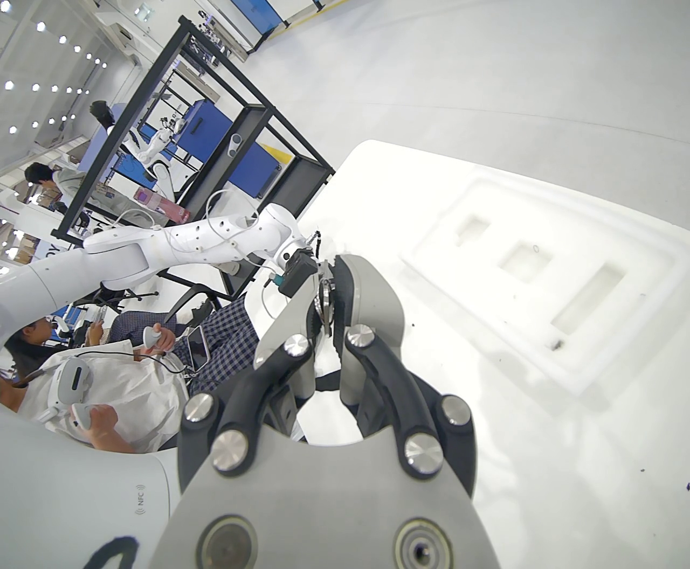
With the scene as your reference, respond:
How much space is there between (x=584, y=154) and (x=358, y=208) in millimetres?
941

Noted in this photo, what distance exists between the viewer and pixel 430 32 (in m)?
1.730

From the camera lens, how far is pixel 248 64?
4.840m

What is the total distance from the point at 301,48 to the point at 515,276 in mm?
4428

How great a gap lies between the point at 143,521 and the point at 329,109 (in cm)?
257.4

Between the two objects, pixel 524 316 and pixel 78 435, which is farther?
pixel 78 435

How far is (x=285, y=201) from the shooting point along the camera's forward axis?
1.282 m

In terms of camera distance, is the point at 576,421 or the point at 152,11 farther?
the point at 152,11

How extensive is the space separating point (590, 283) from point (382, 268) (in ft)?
1.040

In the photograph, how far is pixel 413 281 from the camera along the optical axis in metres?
0.468

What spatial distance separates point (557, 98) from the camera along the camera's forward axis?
39.63 inches

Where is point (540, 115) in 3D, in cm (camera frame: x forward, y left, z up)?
(102.8, -87.6, 67.6)

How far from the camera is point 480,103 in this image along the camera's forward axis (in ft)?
4.078

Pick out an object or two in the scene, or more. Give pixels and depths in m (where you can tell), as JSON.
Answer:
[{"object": "foam tray", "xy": [539, 270], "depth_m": 0.329}, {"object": "key", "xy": [323, 301]}]

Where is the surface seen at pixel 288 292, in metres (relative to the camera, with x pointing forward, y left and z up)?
(0.401, 0.078, -0.032)

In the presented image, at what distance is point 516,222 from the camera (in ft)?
1.213

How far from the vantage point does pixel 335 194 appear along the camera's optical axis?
707 millimetres

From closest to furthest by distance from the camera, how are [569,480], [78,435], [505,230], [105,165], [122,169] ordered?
[569,480] < [505,230] < [78,435] < [105,165] < [122,169]
